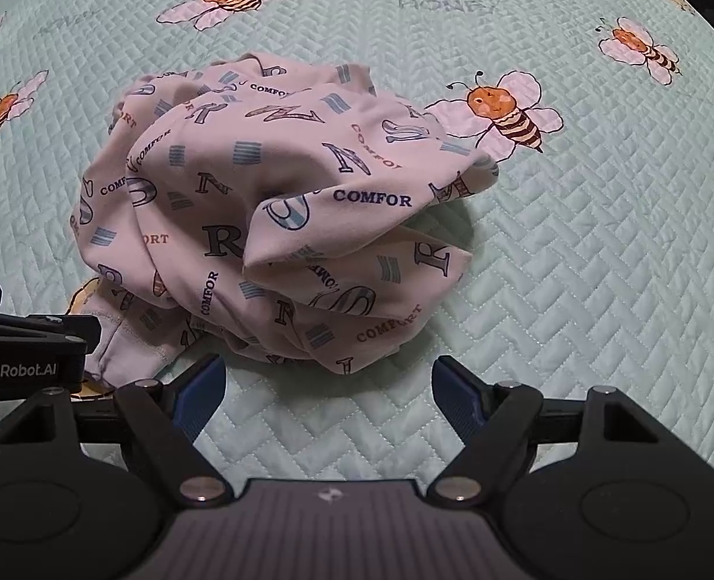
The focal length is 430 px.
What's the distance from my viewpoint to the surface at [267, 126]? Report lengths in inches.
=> 6.2
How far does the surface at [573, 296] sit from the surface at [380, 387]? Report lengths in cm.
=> 14.5
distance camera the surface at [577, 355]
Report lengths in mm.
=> 249
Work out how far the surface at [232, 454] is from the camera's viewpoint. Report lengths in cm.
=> 22.0
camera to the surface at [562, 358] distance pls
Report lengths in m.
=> 0.248
